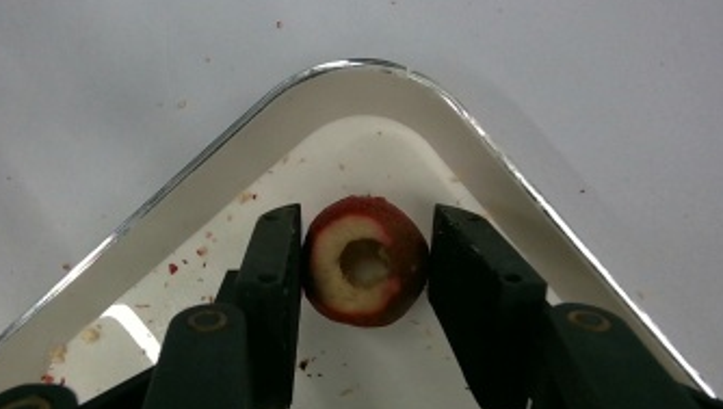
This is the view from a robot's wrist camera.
1. Tell me the distance from the viewpoint to the tray at pixel (472, 163).
107 mm.
2. which is deeper pixel (717, 178) or pixel (130, 407)
Pixel (717, 178).
3. distance camera pixel (485, 100)
119 mm.
4. What distance is pixel (436, 299) from the camera at?
104 mm.
